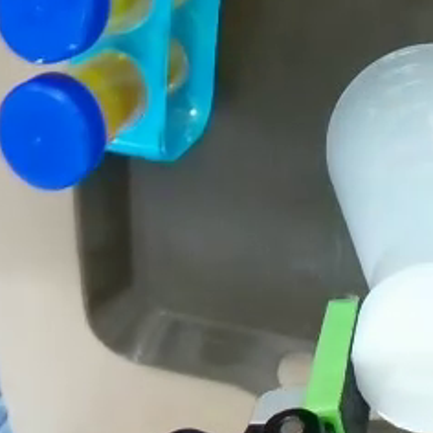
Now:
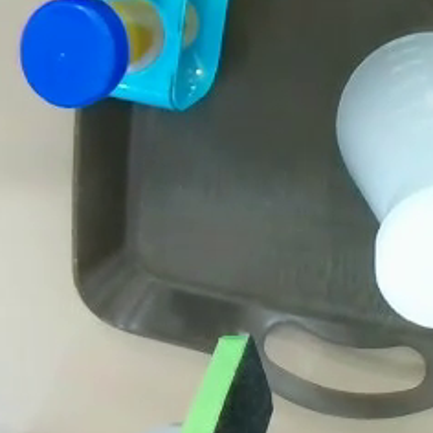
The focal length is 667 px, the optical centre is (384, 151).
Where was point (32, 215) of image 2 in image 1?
[41, 251]
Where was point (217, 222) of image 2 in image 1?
[224, 255]
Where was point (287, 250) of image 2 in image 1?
[295, 280]
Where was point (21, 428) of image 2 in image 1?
out of view
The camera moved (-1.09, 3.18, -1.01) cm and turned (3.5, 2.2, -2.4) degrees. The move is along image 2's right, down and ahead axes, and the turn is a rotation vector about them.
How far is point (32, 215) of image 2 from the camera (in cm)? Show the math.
Match in image 1: (41, 251)
Lens distortion: too large to triangulate
Estimated depth ≈ 33.1 cm
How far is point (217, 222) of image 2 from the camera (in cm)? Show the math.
Match in image 1: (224, 255)
Lens distortion: too large to triangulate
Estimated depth ≈ 32.4 cm
